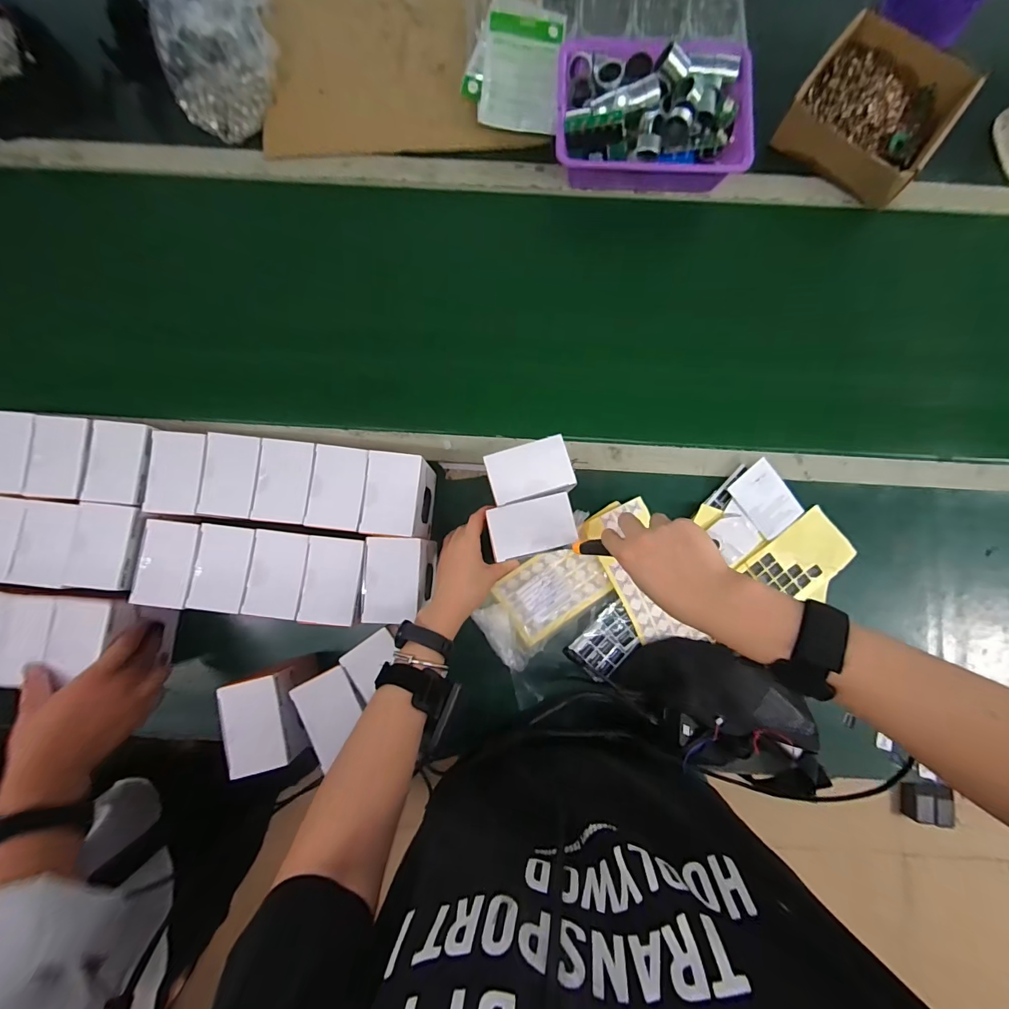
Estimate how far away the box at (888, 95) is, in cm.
64.8
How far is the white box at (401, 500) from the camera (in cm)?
54.9
